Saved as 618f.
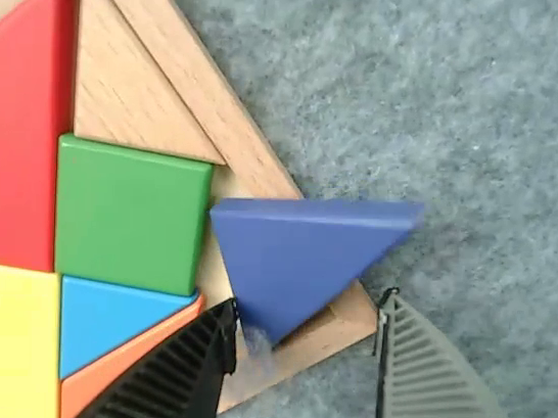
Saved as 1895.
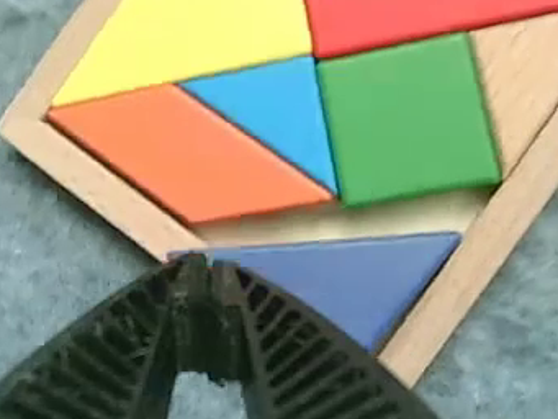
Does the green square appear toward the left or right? right
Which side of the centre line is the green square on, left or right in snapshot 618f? left
